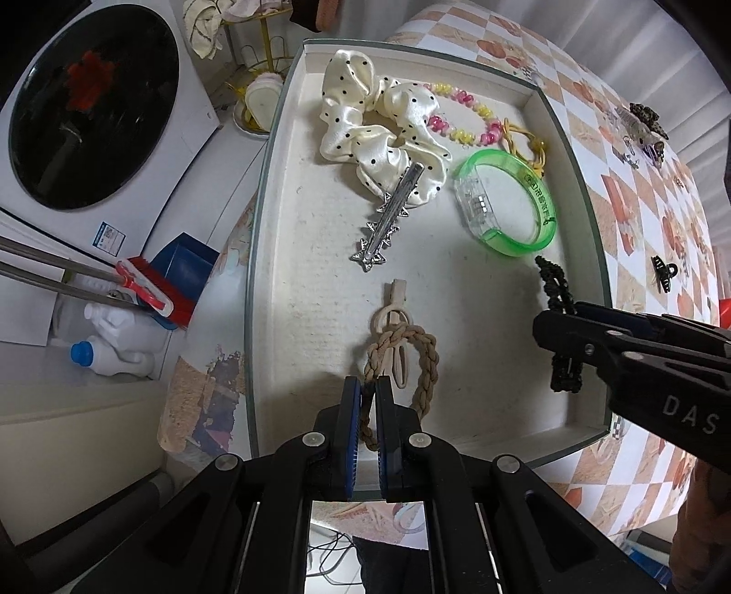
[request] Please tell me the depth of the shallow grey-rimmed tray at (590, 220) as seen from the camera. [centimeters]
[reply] 14.7
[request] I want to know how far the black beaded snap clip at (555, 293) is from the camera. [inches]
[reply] 5.2
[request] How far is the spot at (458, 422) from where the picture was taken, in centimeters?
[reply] 14.6
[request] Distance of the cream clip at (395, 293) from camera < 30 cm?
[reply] Yes
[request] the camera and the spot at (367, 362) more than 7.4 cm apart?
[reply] Yes
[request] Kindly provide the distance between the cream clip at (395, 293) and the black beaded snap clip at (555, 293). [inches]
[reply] 3.6
